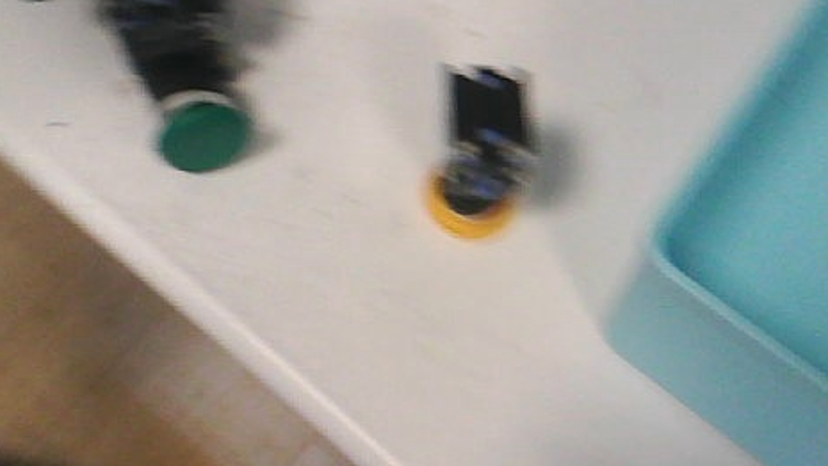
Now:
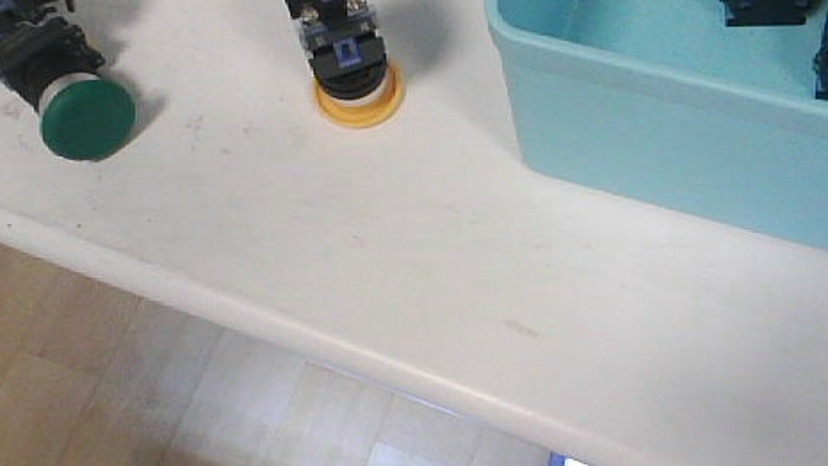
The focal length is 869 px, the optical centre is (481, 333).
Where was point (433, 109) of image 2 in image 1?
[533, 246]
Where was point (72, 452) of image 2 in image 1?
[9, 343]
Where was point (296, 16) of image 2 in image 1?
[454, 146]
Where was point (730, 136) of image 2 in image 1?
[820, 424]
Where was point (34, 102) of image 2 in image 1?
[155, 97]
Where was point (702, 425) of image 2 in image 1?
out of view
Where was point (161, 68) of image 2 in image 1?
[287, 105]
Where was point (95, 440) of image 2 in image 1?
[37, 339]
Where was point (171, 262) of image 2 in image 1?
[233, 303]
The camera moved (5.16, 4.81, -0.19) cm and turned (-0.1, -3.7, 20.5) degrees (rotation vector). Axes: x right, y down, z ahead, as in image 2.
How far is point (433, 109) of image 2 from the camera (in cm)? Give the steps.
Match in image 1: (533, 246)
Lens distortion: small
Corrected for the turn = (533, 246) rotated by (0.1, 3.7, -20.5) degrees = (554, 221)
Shift in x = 554 − 433 = 121 px
Pixels from centre = 554 − 481 = 73 px
Depth = (focal length × move right − pixels from centre × move ahead) ÷ shift = (869 × 5.16 − 73 × (-0.19)) ÷ 121 = (4484.04 − (-13.87)) ÷ 121 = 4497.91 ÷ 121 = 37.2 cm
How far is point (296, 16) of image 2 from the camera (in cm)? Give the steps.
Match in image 1: (454, 146)
Lens distortion: small
Corrected for the turn = (454, 146) rotated by (0.1, 3.7, -20.5) degrees = (445, 156)
Shift in x = 445 − 296 = 149 px
Pixels from centre = 445 − 481 = -36 px
Depth = (focal length × move right − pixels from centre × move ahead) ÷ shift = (869 × 5.16 − (-36) × (-0.19)) ÷ 149 = (4484.04 − 6.84) ÷ 149 = 4477.2 ÷ 149 = 30.0 cm
